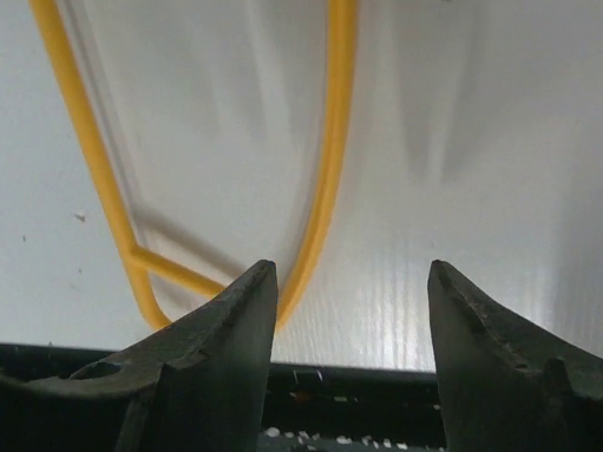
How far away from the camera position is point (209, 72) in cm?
16.0

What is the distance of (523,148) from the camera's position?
0.145 meters

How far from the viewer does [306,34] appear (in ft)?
0.478

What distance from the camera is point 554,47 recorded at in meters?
0.129

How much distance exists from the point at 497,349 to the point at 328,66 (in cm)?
9.7

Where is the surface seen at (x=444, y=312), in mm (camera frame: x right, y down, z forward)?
(34, 20, 118)

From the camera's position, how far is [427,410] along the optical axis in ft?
0.727

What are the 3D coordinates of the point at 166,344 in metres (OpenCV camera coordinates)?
(-0.022, 0.020, 0.090)

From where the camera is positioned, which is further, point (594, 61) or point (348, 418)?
point (348, 418)

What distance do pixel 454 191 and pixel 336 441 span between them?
135mm

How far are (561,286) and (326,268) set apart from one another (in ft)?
0.269

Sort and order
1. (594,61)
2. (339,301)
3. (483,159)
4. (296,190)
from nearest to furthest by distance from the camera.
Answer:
1. (594,61)
2. (483,159)
3. (296,190)
4. (339,301)

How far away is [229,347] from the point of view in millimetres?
94

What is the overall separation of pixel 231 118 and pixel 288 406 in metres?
0.141

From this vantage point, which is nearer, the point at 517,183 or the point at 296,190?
the point at 517,183

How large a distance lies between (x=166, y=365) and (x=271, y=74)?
102mm

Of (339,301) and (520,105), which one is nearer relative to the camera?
(520,105)

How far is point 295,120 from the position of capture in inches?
6.31

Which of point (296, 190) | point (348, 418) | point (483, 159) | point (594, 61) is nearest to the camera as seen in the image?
point (594, 61)

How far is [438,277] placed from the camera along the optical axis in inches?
5.07

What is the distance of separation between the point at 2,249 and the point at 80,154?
0.068 metres

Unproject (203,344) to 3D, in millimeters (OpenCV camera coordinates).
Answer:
(-16, 20, 89)

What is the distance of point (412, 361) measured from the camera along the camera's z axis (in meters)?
0.200
